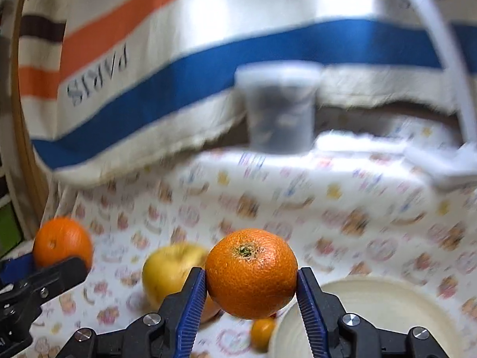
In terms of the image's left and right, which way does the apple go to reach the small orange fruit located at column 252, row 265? Right.
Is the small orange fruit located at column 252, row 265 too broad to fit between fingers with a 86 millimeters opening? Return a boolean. False
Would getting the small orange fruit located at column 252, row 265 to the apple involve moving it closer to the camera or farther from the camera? Farther.
